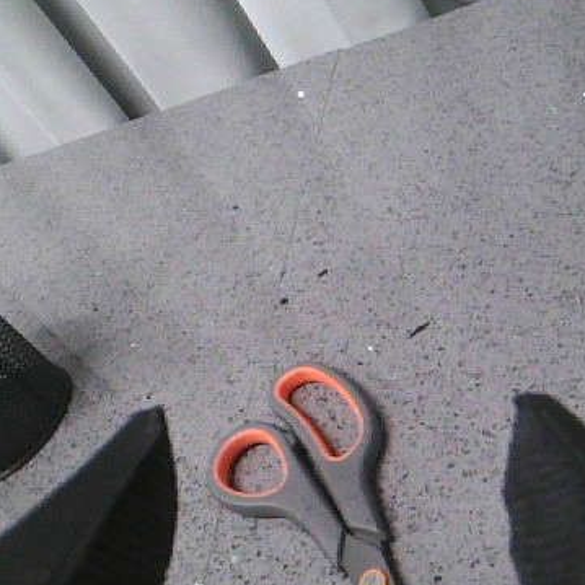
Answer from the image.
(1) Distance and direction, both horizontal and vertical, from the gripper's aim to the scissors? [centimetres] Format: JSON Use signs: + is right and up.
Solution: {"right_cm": -0.6, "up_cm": -14.1}
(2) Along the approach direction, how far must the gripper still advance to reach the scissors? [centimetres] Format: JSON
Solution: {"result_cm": 17.4}
